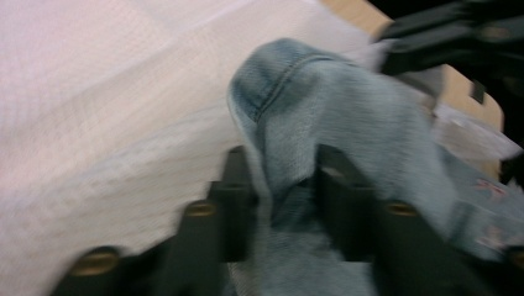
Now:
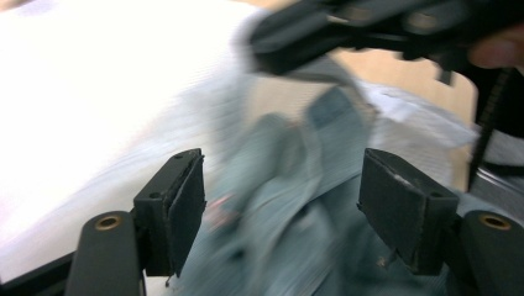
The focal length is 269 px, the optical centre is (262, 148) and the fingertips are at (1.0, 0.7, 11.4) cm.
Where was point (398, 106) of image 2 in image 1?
[454, 116]
